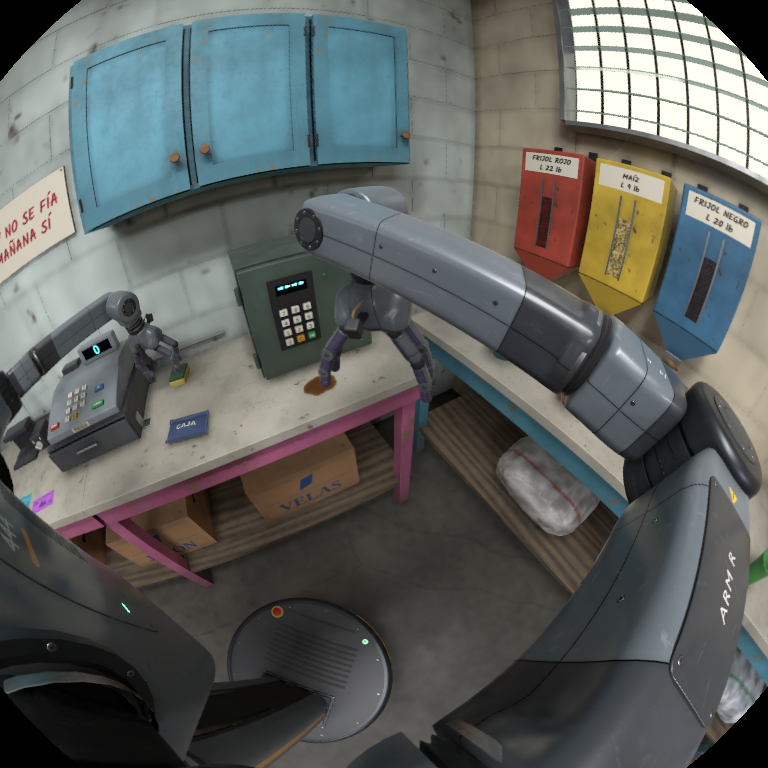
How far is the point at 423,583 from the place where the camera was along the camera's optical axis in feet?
3.61

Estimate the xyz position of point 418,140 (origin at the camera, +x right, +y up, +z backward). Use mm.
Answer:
(150, 1062, -972)

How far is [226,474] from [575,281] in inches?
57.08

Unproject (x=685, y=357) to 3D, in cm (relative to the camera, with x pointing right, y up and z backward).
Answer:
(93.6, 8.2, -56.8)

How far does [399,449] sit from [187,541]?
100.0 cm

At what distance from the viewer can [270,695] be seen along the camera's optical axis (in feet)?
1.33

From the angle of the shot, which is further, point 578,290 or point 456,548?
point 456,548

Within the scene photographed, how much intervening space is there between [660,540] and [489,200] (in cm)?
155.7

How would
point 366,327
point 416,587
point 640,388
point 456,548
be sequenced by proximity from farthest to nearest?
point 456,548 > point 416,587 > point 366,327 > point 640,388

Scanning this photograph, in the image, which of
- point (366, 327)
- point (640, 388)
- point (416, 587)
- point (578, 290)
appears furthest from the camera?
point (416, 587)

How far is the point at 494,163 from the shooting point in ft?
3.51

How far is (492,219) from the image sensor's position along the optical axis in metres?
1.25

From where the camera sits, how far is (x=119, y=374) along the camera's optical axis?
0.67 m

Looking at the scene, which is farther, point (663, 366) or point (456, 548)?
point (456, 548)

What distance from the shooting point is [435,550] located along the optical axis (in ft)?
4.01

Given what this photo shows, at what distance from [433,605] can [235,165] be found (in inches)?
67.41

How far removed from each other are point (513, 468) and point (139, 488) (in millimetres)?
1317

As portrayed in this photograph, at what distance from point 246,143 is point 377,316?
672 mm

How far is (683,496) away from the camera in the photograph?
0.261 feet

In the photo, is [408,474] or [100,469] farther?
[408,474]

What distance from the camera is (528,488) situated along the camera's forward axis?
1.06 meters

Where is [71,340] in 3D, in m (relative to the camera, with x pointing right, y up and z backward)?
(-0.771, 0.107, -0.425)

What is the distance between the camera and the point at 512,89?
748 mm
